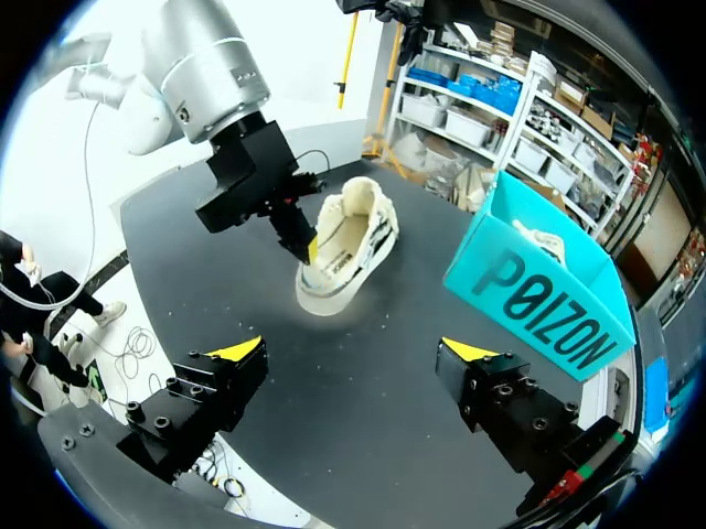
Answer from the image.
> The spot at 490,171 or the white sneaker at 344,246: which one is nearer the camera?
Looking at the spot at 490,171 and the white sneaker at 344,246, what sits nearer the lens is the white sneaker at 344,246.
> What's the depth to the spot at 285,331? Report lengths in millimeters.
The range from the camera to the spot at 285,331 is 284 mm.
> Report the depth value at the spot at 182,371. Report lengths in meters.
The z-distance from the camera to the spot at 182,371 is 0.062 m.
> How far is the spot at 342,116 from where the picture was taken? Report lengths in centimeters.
The camera sees the spot at 342,116 at a depth of 59.5 cm.
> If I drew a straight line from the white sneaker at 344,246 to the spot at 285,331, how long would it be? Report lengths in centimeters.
A straight line from the white sneaker at 344,246 to the spot at 285,331 would be 14.5 cm long.
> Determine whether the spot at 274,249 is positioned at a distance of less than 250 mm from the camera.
no
